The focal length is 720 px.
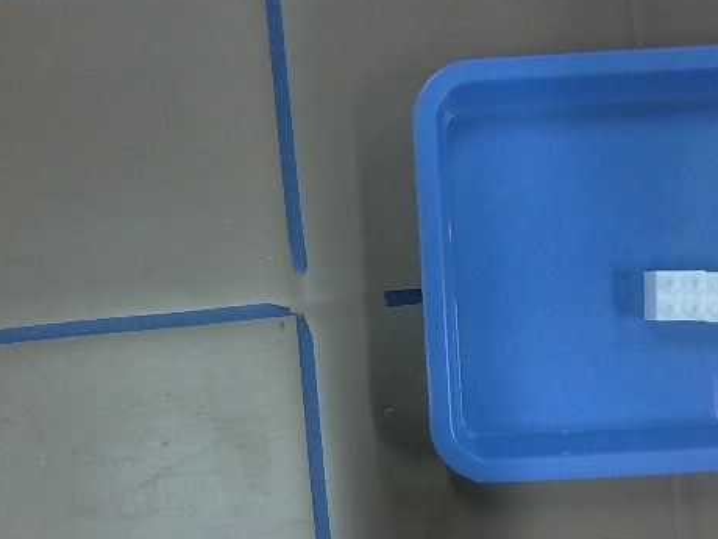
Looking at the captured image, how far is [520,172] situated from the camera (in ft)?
1.610

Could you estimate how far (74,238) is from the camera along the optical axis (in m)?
0.486

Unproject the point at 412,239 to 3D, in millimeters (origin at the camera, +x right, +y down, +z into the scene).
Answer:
(36, -20, 490)

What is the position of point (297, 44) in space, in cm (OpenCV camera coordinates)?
(-4.2, -15.1, 49.1)

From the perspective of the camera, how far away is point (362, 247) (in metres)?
0.489

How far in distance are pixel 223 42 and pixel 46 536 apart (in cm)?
35.8

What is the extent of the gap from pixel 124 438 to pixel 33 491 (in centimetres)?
7.3

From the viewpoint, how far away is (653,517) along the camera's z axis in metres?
0.490

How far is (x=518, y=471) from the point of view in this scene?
1.507ft

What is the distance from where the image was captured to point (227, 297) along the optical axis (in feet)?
1.598

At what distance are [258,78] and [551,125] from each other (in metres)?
0.199

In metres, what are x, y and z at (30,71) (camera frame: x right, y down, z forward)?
(-0.223, -0.135, 0.487)

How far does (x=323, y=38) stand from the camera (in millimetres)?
492

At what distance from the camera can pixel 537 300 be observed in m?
0.489

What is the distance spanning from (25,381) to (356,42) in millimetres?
321

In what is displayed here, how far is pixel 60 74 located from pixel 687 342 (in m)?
0.459

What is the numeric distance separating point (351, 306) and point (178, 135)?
0.165 metres

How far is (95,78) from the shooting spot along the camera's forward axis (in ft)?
1.601
